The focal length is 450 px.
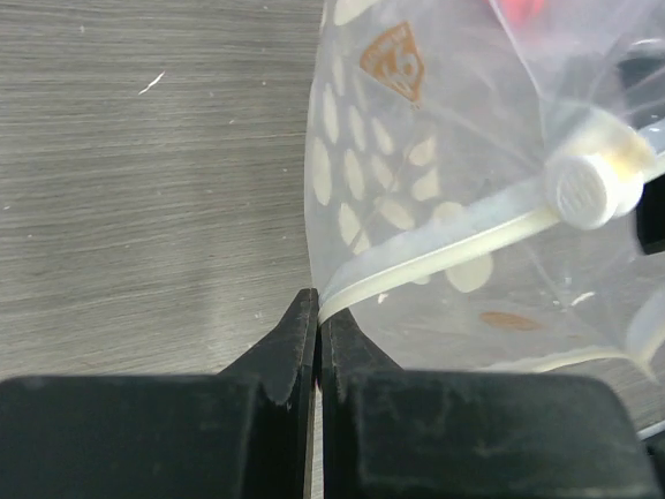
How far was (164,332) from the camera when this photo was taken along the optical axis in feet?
1.02

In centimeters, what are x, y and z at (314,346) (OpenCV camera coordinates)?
(-0.4, 2.3, 10.6)

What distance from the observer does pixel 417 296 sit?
272 mm

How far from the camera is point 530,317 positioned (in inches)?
11.97

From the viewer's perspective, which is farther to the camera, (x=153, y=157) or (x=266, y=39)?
(x=266, y=39)

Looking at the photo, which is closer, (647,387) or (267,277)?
(267,277)

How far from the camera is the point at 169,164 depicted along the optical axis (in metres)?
0.32

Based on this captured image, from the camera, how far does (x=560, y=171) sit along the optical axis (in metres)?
0.11

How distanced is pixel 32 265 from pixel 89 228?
0.133 ft

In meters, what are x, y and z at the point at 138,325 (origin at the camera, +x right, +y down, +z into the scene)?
(-0.132, 0.052, 0.304)

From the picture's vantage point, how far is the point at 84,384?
0.110ft

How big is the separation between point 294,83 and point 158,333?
21.8cm

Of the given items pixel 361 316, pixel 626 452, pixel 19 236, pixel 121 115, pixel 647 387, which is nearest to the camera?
pixel 626 452

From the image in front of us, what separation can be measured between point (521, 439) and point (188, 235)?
31.3 cm

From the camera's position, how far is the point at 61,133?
0.29m

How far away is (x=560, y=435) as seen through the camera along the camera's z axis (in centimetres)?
3.2

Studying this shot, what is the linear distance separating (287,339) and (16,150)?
0.915 ft

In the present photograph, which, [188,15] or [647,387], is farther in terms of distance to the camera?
[647,387]

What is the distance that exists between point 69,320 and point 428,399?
312mm

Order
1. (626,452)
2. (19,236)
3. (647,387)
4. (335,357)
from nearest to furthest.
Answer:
(626,452)
(335,357)
(19,236)
(647,387)

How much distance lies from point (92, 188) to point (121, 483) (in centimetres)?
31.3

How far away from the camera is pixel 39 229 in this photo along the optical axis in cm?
28.5

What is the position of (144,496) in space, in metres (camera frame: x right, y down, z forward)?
(-0.012, 0.016, 0.029)
